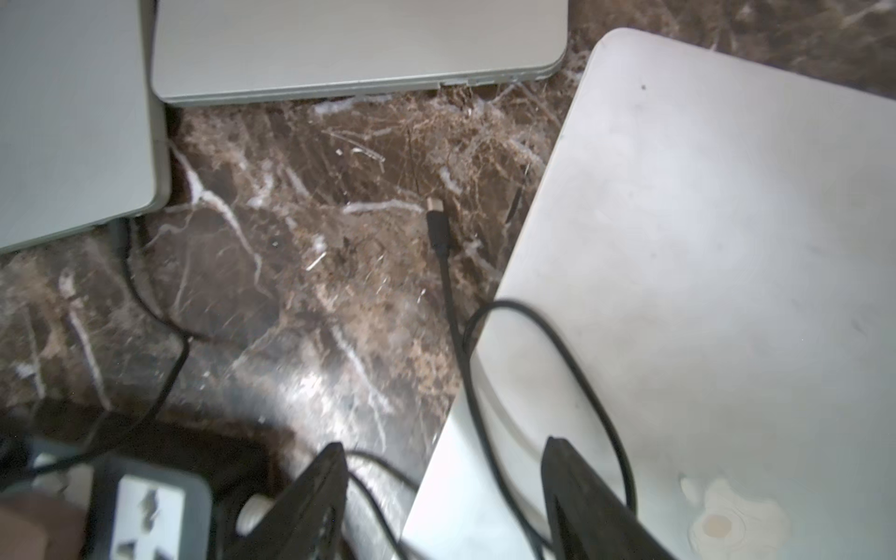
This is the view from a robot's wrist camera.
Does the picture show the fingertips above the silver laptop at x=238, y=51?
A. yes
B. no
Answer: B.
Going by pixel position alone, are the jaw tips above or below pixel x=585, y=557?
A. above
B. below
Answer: A.
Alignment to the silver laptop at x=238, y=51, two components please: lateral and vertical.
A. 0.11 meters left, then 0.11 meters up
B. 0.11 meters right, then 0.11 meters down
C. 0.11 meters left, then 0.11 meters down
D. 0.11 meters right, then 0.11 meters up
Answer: A.
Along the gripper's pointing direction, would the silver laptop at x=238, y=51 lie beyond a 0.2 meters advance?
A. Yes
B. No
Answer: B.
